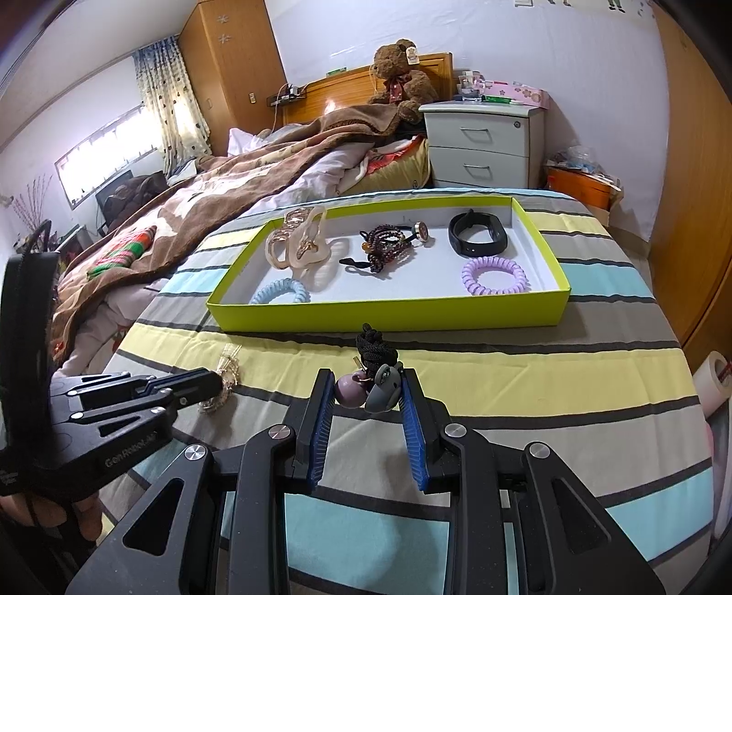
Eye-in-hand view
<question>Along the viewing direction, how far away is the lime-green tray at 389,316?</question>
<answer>7.1 in</answer>
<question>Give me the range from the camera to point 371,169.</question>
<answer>34.0 in</answer>
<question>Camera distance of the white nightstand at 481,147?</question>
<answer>31.0 in</answer>
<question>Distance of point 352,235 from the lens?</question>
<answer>11.9 in</answer>
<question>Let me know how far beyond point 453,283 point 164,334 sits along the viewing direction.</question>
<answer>1.3 in</answer>
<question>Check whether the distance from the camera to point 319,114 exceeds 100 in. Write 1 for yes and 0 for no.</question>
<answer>0</answer>
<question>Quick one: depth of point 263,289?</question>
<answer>9.7 in</answer>
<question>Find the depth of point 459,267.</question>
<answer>9.0 in</answer>
